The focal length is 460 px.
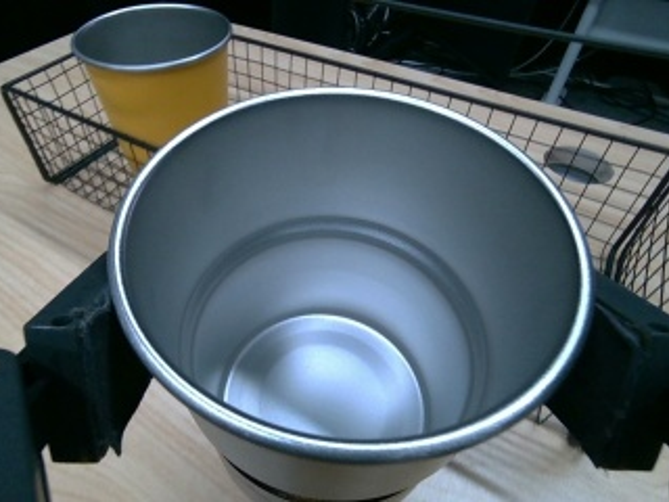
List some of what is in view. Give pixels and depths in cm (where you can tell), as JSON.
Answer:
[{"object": "yellow cup", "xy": [155, 72], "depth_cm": 21.0}, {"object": "basket", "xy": [657, 222]}]

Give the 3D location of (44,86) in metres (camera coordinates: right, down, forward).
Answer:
(-0.283, -0.161, 0.419)

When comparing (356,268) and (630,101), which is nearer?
(356,268)

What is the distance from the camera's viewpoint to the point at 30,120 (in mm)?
375

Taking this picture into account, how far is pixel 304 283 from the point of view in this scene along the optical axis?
0.12m

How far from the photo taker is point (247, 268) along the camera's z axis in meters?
0.11

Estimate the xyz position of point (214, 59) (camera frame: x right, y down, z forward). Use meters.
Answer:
(-0.062, -0.098, 0.227)

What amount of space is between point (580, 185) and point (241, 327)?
31.6cm

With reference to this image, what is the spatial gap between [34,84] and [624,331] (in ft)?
1.71

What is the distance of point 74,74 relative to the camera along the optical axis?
44.0 cm

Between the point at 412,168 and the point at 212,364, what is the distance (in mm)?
66

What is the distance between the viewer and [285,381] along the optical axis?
119 mm

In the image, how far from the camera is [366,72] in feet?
0.99

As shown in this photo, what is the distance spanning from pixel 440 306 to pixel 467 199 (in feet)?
0.09

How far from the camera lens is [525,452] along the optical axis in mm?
209

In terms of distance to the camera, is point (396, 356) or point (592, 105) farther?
point (592, 105)

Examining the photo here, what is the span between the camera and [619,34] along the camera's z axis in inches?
56.92

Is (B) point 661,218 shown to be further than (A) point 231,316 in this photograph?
Yes
